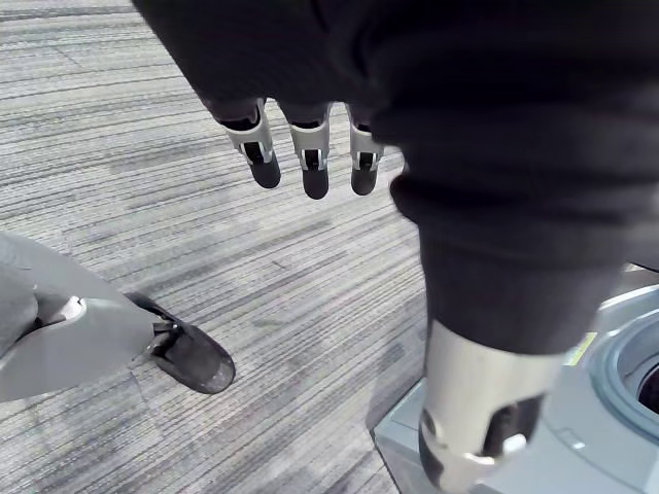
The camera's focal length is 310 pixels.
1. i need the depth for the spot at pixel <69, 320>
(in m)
I'd estimate 0.167 m.
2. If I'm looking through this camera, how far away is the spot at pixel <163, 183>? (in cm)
I'd say 49.2 cm.
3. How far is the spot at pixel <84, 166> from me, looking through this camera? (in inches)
Estimated at 17.8 in.
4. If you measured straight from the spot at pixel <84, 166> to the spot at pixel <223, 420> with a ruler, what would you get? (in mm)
Somewhere around 424 mm.
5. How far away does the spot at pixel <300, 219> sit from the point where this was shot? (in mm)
587 mm.
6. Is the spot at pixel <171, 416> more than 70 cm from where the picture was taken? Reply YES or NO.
NO
